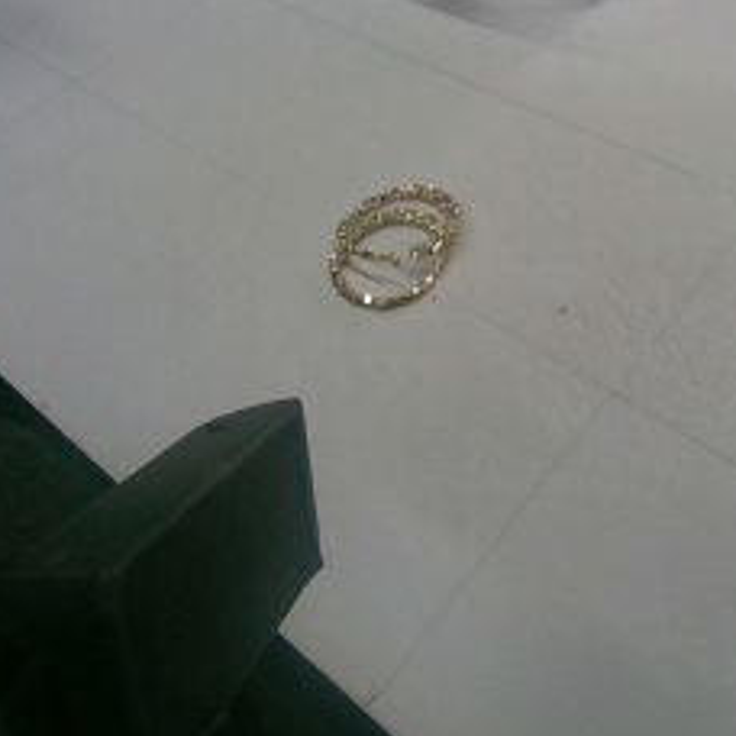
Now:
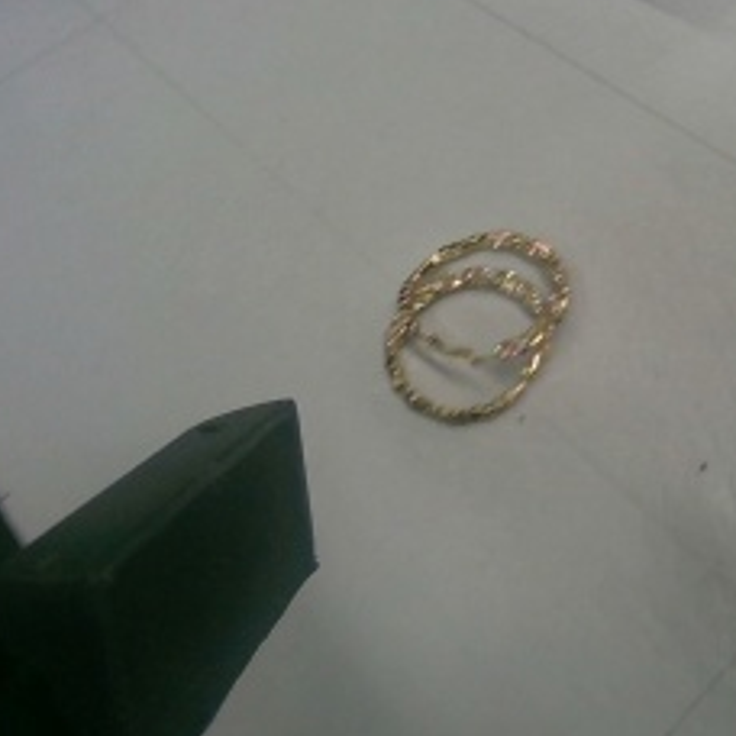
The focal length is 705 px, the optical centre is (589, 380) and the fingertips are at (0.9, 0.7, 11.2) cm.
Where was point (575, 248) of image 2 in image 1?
[462, 191]
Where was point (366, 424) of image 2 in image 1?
[320, 320]
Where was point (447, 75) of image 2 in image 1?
[356, 91]
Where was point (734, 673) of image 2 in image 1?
[593, 427]
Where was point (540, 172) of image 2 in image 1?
[432, 146]
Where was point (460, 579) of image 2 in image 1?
[398, 403]
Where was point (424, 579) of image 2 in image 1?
[373, 407]
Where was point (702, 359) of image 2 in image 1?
[557, 247]
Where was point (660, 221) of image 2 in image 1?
[521, 167]
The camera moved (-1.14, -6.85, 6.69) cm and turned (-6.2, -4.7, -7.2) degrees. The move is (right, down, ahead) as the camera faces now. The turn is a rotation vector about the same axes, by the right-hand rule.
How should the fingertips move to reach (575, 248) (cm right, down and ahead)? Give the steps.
Same point in image 1: (462, 191)
Lens distortion: small
Without the rotation = (462, 191) rotated by (6.2, 4.7, 7.2) degrees = (547, 98)
Parallax in y = 98 - 248 = -150 px
Pixels from centre = 98 - 380 = -282 px
Depth = (focal length * move down - pixels from centre * move ahead) / parallax = (705 * (-6.85) - (-282) * 6.69) / (-150) = (-4829.25 - (-1886.58)) / (-150) = -2942.67 / (-150) = 19.6 cm
Right of the camera = (x - centre x) * depth / focal length = (575 - 589) * 19.6 / 705 = -0.4 cm
Down from the camera = (y - centre y) * depth / focal length = (248 - 380) * 19.6 / 705 = -3.7 cm
From the fingertips = (right, down, depth) - fingertips = (-0.4, -3.7, 19.6) - (0.9, 0.7, 11.2) = (-1.3, -4.4, 8.4) cm
If I closed now, would that point be between the fingertips? no
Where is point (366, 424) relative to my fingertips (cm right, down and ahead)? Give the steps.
Same point in image 1: (320, 320)
Lens distortion: small
Without the rotation = (320, 320) rotated by (6.2, 4.7, 7.2) degrees = (394, 215)
Parallax in y = 215 - 424 = -209 px
Pixels from centre = 215 - 380 = -165 px
Depth = (focal length * move down - pixels from centre * move ahead) / parallax = (705 * (-6.85) - (-165) * 6.69) / (-209) = (-4829.25 - (-1103.85)) / (-209) = -3725.4 / (-209) = 17.8 cm
Right of the camera = (x - centre x) * depth / focal length = (366 - 589) * 17.8 / 705 = -5.6 cm
Down from the camera = (y - centre y) * depth / focal length = (424 - 380) * 17.8 / 705 = 1.1 cm
From the fingertips = (right, down, depth) - fingertips = (-5.6, 1.1, 17.8) - (0.9, 0.7, 11.2) = (-6.5, 0.4, 6.6) cm
If I closed now, would that point be between the fingertips? no
